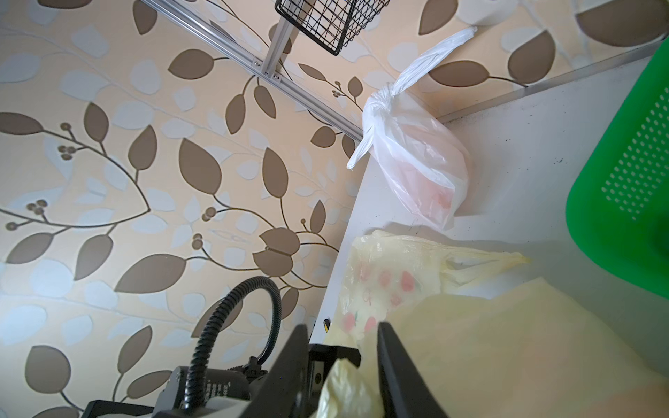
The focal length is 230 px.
Operator: Tell me the along-axis distance from the gripper's tips to the white bag located at (419,154). (Unit: inches)
Robot: Approximately 13.4 inches
Operator: Tell me the along-axis distance from the gripper's tips to the green basket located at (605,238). (Unit: inches)
Robot: Approximately 5.0 inches
Operator: State the lateral offset of the green basket with respect to the gripper tips. (Unit: inches)
Robot: 10.0 inches right
Operator: Should the end effector go left or right so it's aligned with the white bag located at (419,154)?
Robot: Right
